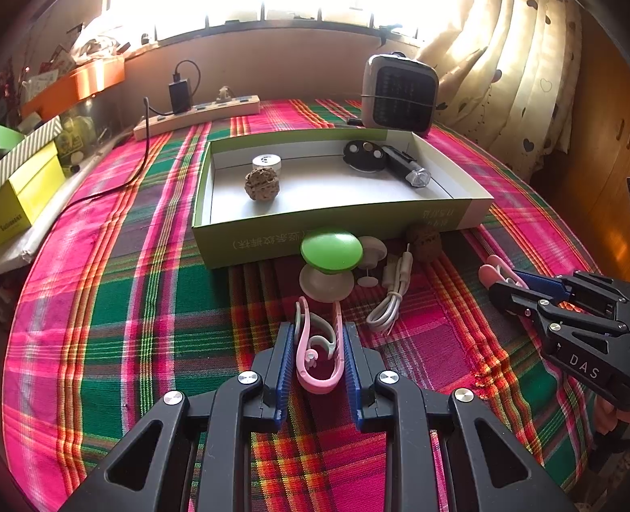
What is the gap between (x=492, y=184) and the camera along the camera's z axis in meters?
0.280

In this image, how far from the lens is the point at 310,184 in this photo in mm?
223

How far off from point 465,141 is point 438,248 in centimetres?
42.1

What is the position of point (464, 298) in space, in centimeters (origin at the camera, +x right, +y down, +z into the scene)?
(10.4, 2.9, 14.8)

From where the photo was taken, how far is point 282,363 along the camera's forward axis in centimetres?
8.6

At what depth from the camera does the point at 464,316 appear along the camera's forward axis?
0.455 feet

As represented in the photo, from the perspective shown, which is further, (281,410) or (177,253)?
(177,253)

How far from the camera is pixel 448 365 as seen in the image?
0.116 meters

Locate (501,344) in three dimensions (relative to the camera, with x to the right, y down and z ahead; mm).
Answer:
(125, 57, 124)

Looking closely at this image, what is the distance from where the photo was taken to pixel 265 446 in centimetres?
8.7

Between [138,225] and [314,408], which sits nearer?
[314,408]

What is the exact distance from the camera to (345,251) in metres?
0.130

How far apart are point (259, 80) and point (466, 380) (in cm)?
67.4

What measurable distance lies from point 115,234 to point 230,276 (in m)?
0.135

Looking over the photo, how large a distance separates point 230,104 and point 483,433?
51.5 centimetres

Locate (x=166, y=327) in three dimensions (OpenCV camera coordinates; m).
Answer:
(-0.088, 0.041, 0.124)

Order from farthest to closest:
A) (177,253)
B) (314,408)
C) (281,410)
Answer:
(177,253) → (314,408) → (281,410)

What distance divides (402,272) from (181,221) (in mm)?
174

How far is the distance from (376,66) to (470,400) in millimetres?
382

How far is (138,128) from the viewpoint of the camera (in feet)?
1.105

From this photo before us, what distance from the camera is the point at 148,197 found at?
21.2 cm

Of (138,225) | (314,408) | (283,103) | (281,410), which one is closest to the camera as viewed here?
(281,410)

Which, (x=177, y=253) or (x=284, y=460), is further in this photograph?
(x=177, y=253)
